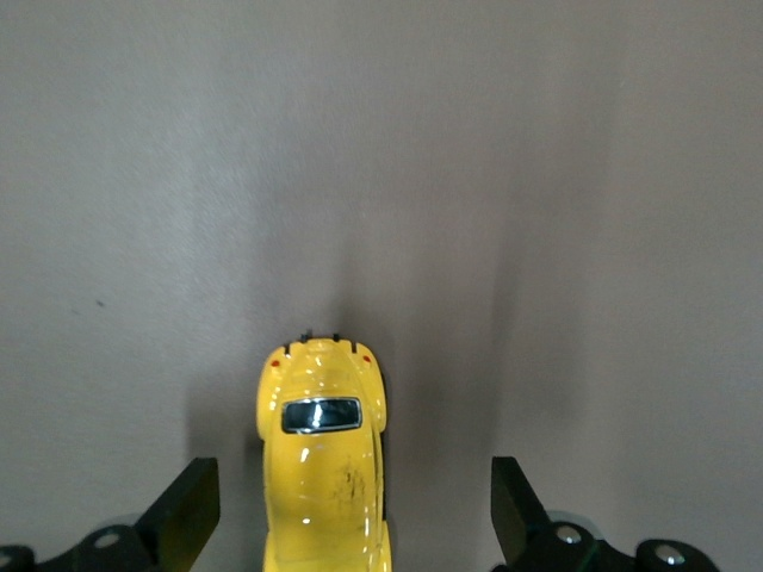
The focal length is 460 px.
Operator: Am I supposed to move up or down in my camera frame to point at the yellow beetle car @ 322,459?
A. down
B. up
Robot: B.
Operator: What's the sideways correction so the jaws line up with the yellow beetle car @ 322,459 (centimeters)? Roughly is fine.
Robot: Left: 1 cm
